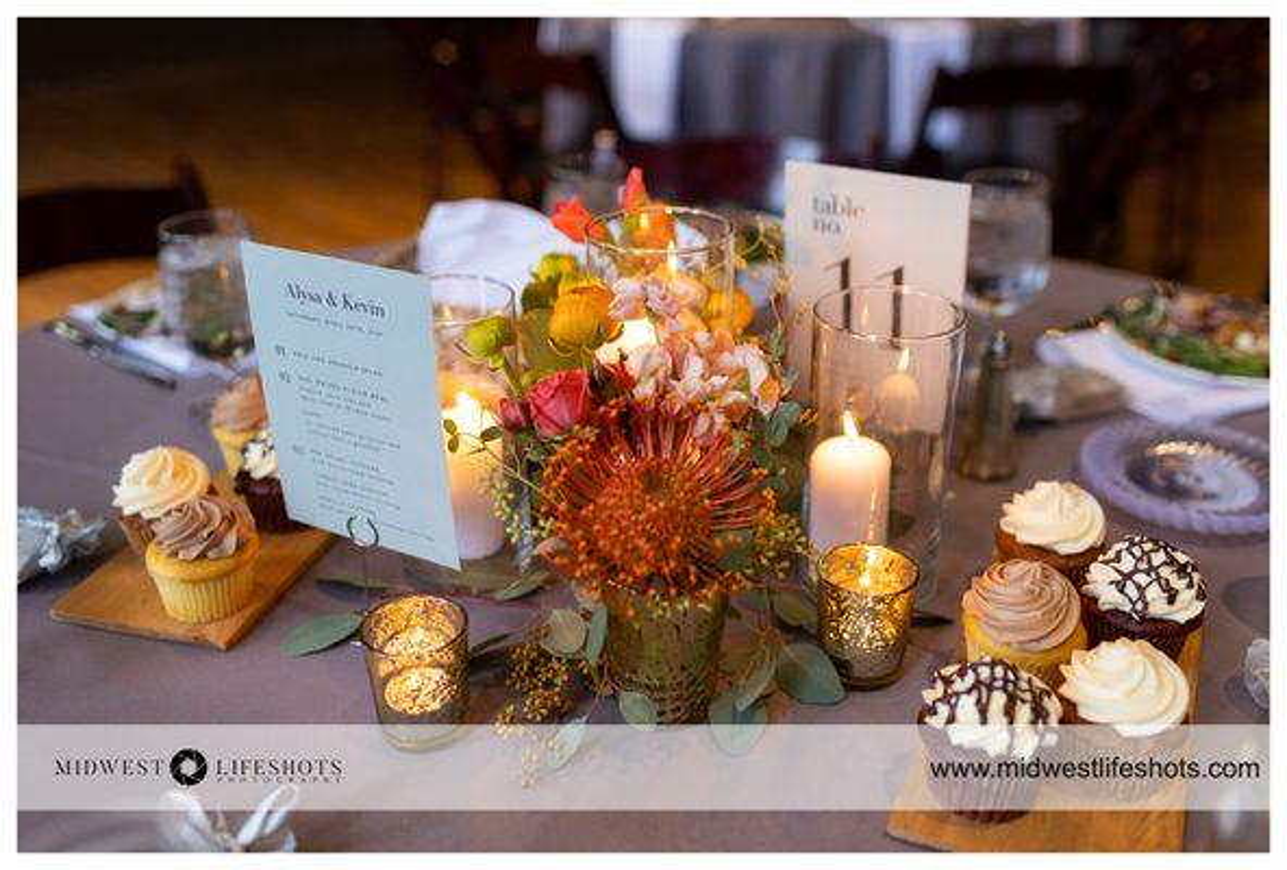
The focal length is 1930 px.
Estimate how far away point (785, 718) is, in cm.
109.6
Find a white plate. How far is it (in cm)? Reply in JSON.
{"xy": [1172, 366], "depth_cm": 149.7}
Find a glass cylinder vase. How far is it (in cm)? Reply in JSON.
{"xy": [883, 420], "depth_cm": 119.5}
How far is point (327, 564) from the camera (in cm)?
124.7
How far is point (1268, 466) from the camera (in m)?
1.343
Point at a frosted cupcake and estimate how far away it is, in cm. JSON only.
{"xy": [988, 734], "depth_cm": 100.3}
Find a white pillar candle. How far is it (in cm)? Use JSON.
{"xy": [472, 481], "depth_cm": 119.9}
